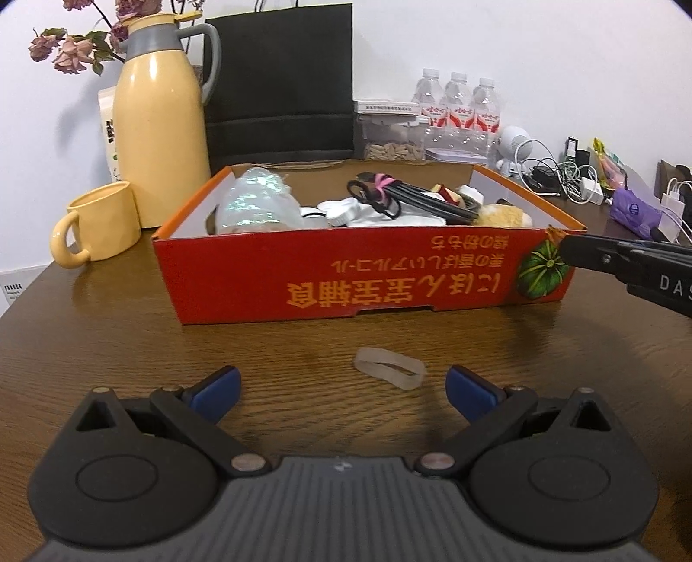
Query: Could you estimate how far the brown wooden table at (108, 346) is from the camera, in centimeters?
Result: approximately 19.9 centimetres
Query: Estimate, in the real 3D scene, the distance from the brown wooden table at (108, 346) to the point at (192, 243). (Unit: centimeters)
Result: approximately 11.6 centimetres
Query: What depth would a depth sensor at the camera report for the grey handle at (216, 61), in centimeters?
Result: approximately 33.1 centimetres
